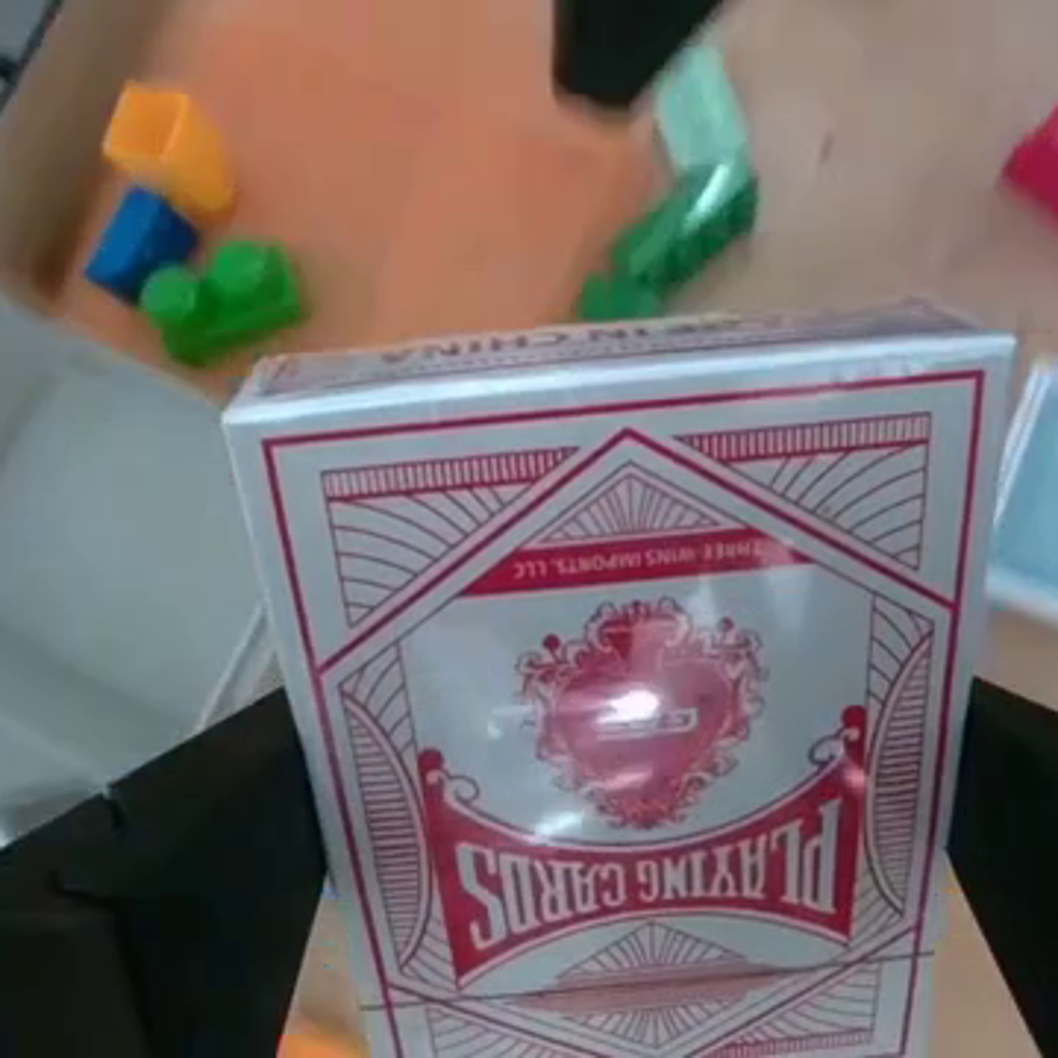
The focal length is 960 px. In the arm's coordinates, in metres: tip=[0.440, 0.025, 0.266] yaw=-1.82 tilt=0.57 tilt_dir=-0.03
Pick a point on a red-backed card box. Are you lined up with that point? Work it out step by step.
Red-backed card box: pixel (630, 692)
Where the gripper would land: (630, 704)
Error right in the image ~ 0.001 m
Error up in the image ~ 0.000 m
Image right, in the arm's axes = (cos(yaw), sin(yaw)) = (cos(-1.82), sin(-1.82)) = (-0.247, -0.969)
Image up, in the arm's axes = (-sin(yaw), cos(yaw)) = (0.969, -0.247)
Move = error right * image right + error up * image up = 0.001 * (-0.247, -0.969) + 0.000 * (0.969, -0.247) = (0.000, -0.001) m
New position = tip + move = (0.440, 0.025) + (0.000, -0.001) = (0.440, 0.024) m
Length of the move = sqrt(0.000**2 + (-0.001)**2) = 0.001 m
Lined up (within 0.02 m)? 0.001 < 0.02, so yes
